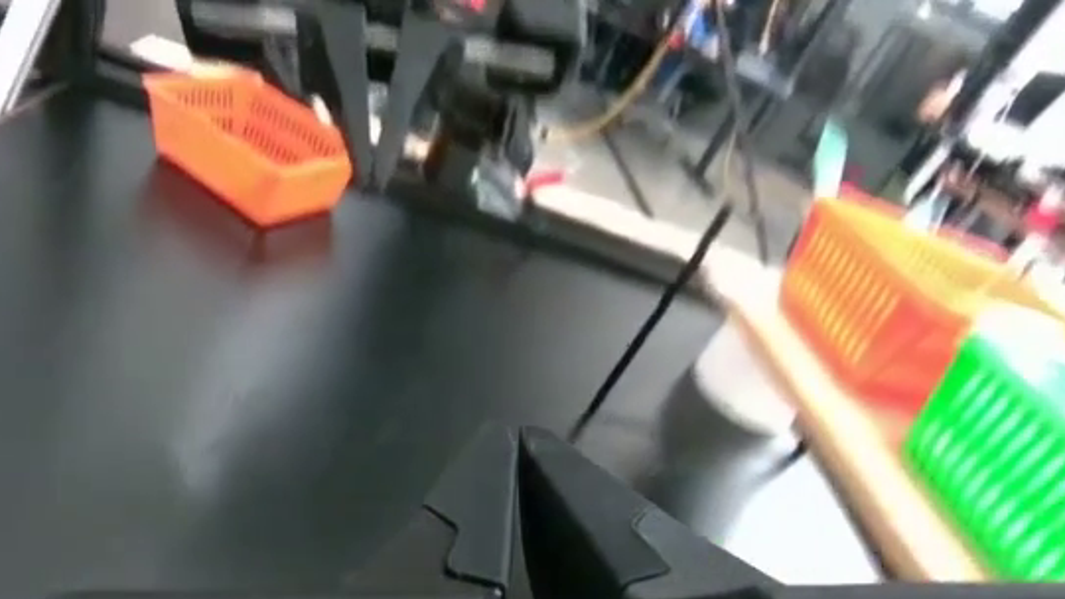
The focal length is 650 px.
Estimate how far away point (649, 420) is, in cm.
48.6
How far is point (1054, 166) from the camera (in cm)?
279.6
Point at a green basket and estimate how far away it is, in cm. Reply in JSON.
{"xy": [1004, 454], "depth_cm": 23.1}
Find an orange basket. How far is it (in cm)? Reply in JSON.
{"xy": [231, 148], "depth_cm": 45.8}
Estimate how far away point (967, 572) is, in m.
0.236
